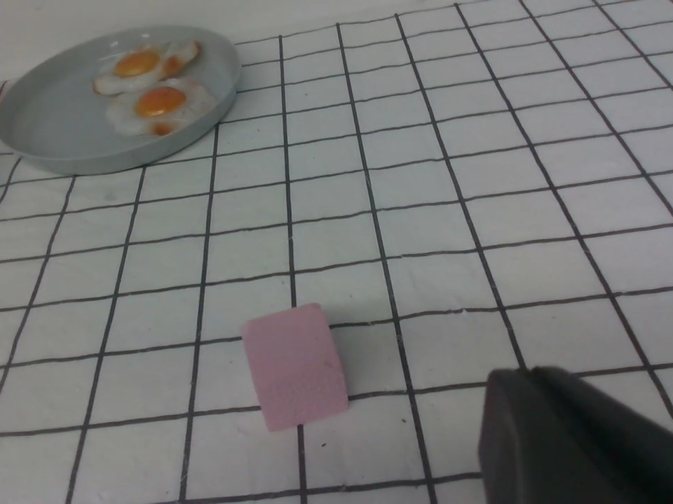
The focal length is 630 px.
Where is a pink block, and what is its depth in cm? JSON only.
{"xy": [287, 340], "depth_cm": 25.3}
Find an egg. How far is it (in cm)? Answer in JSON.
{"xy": [151, 64], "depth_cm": 51.3}
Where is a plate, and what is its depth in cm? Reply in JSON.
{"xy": [51, 124], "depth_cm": 49.1}
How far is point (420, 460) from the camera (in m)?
0.249
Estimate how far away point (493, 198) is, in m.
0.352
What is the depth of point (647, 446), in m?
0.087
